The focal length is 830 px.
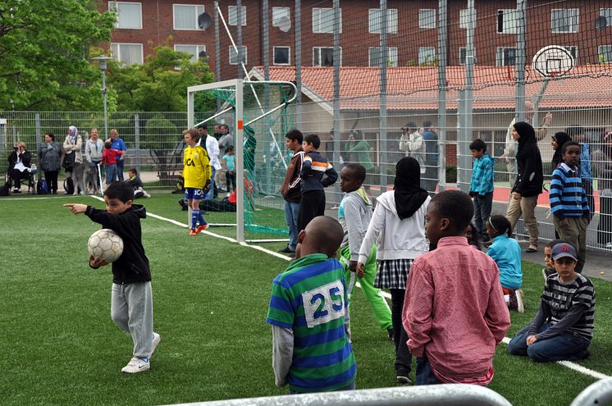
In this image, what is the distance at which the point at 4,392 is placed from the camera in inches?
234

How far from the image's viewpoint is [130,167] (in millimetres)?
27750

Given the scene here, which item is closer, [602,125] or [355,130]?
[602,125]

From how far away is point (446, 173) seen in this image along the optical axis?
48.3ft

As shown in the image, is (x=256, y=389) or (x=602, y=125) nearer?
(x=256, y=389)

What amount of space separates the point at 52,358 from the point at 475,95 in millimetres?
9490

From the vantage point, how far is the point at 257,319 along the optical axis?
8.20m

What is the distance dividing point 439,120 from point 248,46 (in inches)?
445

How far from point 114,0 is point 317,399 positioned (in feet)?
182

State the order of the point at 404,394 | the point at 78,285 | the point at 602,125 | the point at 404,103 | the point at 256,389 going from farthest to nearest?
the point at 404,103
the point at 602,125
the point at 78,285
the point at 256,389
the point at 404,394

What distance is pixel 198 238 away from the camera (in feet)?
47.9

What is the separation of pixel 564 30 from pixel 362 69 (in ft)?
17.4

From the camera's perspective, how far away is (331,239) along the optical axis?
4.18 meters

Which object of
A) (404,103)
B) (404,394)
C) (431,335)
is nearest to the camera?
(404,394)

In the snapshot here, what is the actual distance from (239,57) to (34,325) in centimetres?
1652

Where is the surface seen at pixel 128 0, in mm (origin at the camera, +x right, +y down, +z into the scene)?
(-11763, -13420, 54812)

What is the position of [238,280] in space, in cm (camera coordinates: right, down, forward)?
(-85, 98, 1036)

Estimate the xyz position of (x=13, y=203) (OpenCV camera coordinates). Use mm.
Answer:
(-7946, 22, 22484)

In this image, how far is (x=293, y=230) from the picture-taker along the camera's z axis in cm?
1258

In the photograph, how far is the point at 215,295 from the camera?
9414 mm

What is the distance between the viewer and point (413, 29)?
15289mm

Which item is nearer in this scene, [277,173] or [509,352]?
[509,352]

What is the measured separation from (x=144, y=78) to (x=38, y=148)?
607 inches
